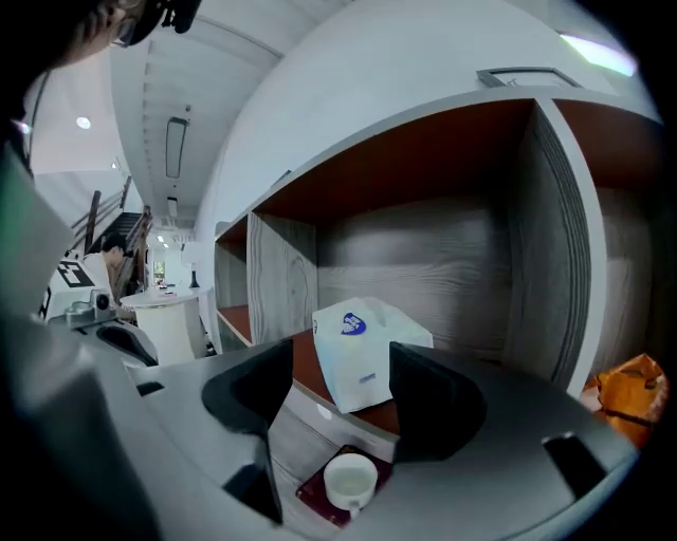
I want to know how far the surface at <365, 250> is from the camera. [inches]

9.5 inches

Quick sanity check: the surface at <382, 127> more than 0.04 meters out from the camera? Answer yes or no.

Yes

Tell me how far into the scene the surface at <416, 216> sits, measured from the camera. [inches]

7.6 inches

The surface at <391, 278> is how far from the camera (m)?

0.215 meters

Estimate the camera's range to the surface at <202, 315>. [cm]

158.5 centimeters

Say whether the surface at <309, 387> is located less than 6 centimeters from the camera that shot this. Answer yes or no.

No

